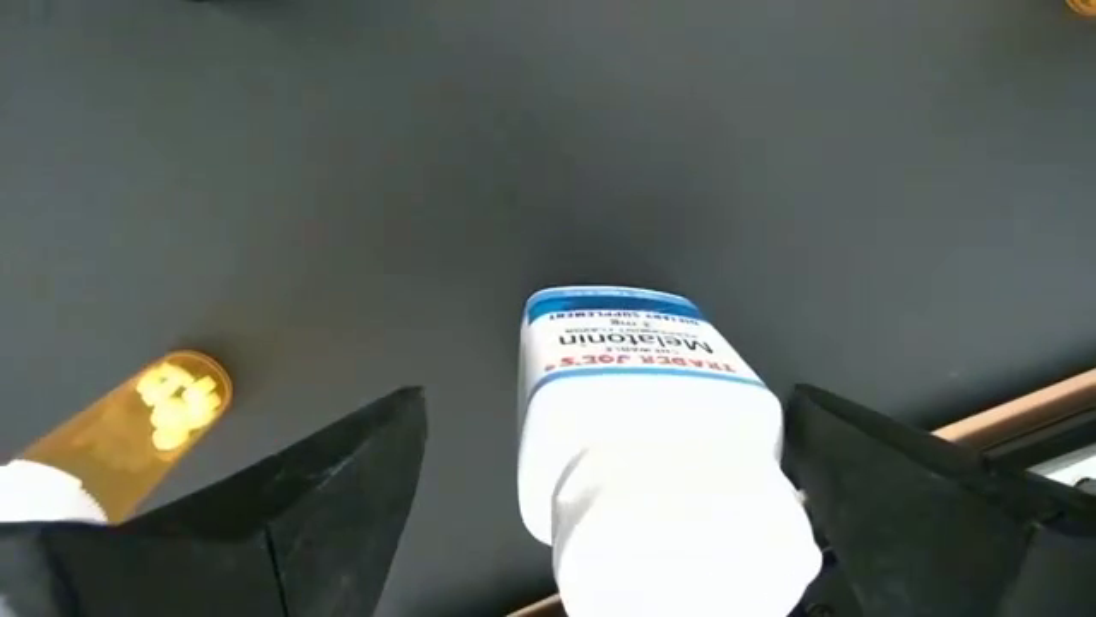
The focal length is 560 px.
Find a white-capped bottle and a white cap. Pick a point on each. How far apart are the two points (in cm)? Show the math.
White-capped bottle: at (660, 499), depth ≈ 8.4 cm
White cap: at (675, 545), depth ≈ 8.2 cm
Gap across the image ≈ 0.6 cm
Depth gap = 8.4 - 8.2 = 0.2 cm
Distance = √(gap across the image² + depth gap²) = √(0.6² + 0.2²) = 0.6 cm
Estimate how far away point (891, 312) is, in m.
0.164
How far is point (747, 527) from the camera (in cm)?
8.3
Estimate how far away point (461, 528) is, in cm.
18.1
